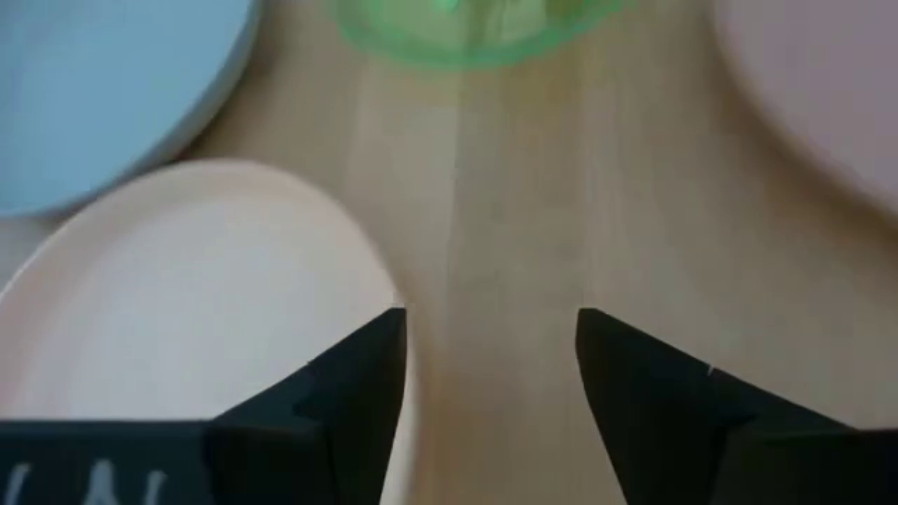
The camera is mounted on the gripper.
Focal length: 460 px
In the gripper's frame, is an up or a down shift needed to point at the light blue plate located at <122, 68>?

In the tool frame, the vertical direction toward the light blue plate located at <122, 68> is up.

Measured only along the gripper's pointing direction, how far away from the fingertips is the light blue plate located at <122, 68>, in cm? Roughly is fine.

16cm more.

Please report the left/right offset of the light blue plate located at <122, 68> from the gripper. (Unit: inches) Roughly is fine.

7in to the left to line up with the light blue plate located at <122, 68>.

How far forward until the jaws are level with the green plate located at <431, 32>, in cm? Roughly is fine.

Close to 13cm.

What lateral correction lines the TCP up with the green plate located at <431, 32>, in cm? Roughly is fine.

About 2cm to the left.

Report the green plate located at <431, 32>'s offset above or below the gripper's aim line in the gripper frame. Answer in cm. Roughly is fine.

In the gripper frame, the vertical correction needed to align with the green plate located at <431, 32> is 8cm up.

